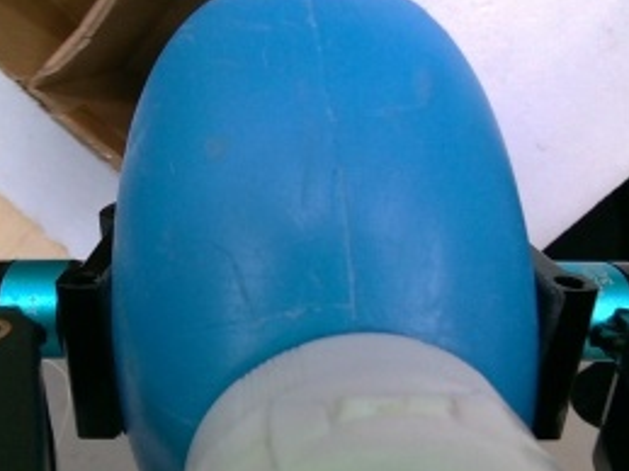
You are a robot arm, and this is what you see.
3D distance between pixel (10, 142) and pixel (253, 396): 0.357 m
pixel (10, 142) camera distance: 0.343 m
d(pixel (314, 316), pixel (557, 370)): 0.045 m
